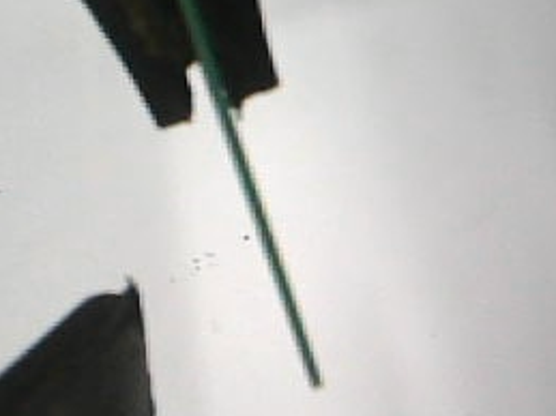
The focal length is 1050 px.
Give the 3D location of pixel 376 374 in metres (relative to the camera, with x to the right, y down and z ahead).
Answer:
(0.027, 0.045, 0.298)

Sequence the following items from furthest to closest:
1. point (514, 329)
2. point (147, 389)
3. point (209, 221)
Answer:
point (209, 221)
point (514, 329)
point (147, 389)

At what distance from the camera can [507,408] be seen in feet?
0.922

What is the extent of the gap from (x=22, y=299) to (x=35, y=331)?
14mm

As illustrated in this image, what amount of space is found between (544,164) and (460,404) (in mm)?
78

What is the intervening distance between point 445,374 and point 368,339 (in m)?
0.025

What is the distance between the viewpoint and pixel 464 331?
296 millimetres

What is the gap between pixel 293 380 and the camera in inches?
12.00

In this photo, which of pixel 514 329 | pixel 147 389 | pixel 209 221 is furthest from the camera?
pixel 209 221

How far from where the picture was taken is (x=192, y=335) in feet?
1.059

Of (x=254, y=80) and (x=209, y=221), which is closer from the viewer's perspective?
(x=254, y=80)

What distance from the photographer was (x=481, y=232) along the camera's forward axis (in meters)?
0.311

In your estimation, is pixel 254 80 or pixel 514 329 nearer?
pixel 254 80

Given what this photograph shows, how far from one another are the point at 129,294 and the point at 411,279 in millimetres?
203

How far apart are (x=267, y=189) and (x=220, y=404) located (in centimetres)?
7.0

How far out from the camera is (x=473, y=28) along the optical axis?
0.353 meters

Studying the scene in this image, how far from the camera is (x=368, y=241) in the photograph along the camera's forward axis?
32.1cm

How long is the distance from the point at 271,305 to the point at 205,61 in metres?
0.192

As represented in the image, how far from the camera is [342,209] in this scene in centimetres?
33.1

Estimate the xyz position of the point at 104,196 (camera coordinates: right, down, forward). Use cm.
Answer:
(-5.7, -0.5, 36.2)

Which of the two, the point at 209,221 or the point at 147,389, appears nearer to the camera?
the point at 147,389

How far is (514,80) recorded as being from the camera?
0.336 meters

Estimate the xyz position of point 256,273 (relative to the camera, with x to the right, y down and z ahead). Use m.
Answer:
(-0.006, 0.019, 0.328)
